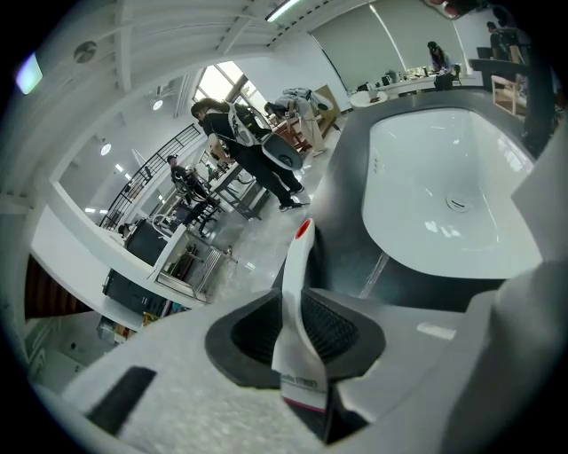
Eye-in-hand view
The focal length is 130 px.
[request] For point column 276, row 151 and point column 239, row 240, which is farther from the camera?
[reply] It would be point column 239, row 240.
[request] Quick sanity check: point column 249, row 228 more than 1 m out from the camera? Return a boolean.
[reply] True
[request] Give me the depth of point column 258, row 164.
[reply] Estimated at 1.32 m.
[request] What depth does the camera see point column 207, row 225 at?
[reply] Roughly 2.52 m.
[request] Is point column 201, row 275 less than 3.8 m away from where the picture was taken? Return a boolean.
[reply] True
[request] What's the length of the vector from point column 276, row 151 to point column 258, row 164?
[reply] Around 0.23 m.
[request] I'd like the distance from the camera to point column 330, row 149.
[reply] Depth: 2.19 m.
